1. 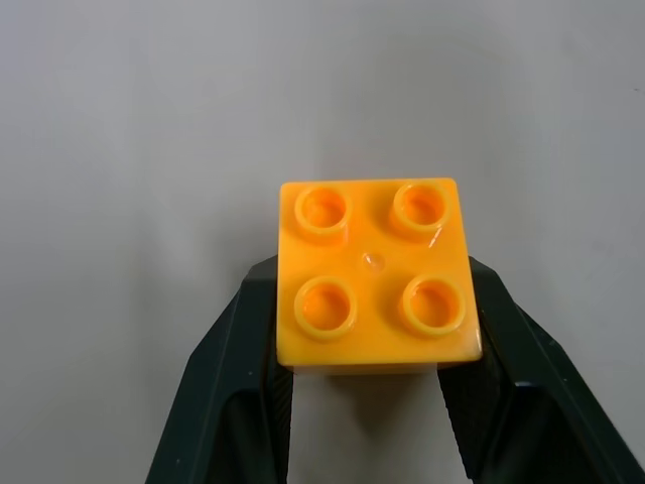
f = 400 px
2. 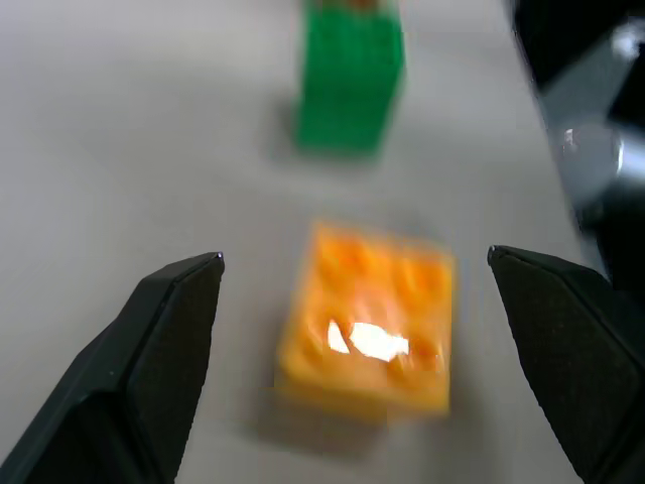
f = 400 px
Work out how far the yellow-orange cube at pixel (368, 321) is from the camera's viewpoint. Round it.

approximately 0.09 metres

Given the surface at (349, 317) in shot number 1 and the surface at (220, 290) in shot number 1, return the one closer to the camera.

the surface at (349, 317) in shot number 1

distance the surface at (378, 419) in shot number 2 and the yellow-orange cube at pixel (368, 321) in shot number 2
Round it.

approximately 0.03 metres

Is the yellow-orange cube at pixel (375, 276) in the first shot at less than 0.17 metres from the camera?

yes

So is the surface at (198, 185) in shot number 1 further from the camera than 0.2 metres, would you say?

no

